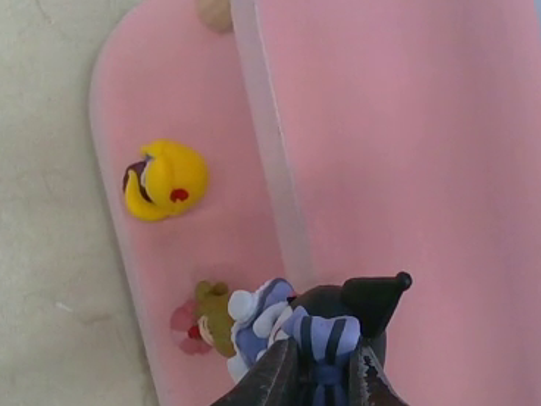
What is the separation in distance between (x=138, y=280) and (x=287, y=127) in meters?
0.17

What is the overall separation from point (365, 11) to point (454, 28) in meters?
0.05

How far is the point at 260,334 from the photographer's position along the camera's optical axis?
0.540 feet

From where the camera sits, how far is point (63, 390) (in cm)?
33.1

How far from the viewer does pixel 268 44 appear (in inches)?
7.73

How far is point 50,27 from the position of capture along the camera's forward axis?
0.36 meters

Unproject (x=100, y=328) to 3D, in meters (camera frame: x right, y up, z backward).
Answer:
(-0.098, -0.074, -0.346)

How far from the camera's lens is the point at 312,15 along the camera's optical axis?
207 millimetres

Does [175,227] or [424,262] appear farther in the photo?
[175,227]

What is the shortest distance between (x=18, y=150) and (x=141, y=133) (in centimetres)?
6.5

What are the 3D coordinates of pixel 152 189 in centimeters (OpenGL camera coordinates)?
(-5.7, 0.6, -29.5)

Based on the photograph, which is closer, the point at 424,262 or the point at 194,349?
the point at 424,262

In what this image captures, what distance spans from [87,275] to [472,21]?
9.82 inches

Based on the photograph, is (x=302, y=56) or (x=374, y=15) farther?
(x=374, y=15)

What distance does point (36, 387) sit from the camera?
324mm

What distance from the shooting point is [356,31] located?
0.714 ft

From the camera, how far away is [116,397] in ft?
1.13
